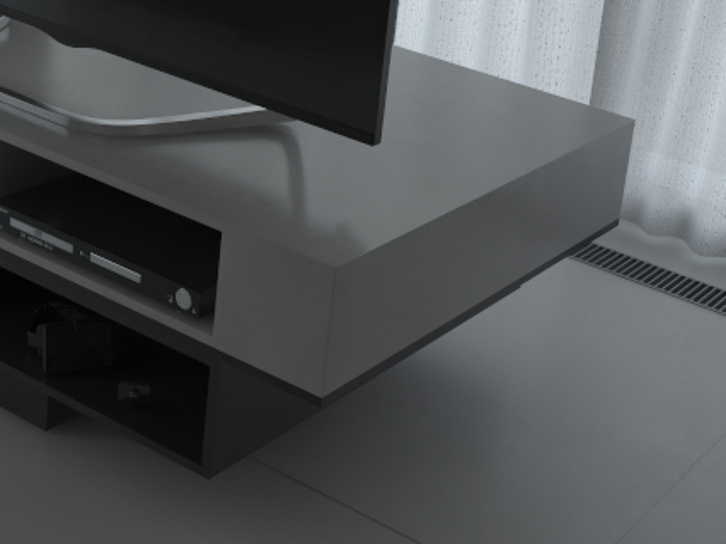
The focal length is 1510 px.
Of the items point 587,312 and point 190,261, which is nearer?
point 190,261

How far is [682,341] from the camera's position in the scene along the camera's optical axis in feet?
9.82

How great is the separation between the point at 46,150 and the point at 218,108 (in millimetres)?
334

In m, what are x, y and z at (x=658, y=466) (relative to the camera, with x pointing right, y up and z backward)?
(0.49, -0.32, -2.58)

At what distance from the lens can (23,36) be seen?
2.69m

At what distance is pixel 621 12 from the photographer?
10.9 ft

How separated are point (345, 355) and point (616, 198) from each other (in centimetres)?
80

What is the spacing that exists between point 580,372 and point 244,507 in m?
0.76

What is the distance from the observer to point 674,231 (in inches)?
134

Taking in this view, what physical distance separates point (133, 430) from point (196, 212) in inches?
15.0

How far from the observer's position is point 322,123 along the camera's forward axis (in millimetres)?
2167

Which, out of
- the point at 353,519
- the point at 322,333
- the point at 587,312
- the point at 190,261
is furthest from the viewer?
the point at 587,312

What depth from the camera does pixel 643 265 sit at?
330 centimetres

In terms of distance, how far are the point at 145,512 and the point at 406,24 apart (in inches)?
67.9

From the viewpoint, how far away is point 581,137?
2507 millimetres

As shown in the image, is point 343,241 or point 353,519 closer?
point 343,241

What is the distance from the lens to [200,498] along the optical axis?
7.80 feet

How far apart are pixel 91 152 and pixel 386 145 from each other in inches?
18.0

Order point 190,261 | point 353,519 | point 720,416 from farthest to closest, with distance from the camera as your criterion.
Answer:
point 720,416
point 353,519
point 190,261

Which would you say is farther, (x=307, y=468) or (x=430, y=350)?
(x=430, y=350)

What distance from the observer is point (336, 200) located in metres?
2.16

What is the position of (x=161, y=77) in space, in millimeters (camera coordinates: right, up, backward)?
(-344, 328, -2563)

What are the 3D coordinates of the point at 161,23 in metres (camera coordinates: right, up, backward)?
(-0.31, 0.38, -2.30)
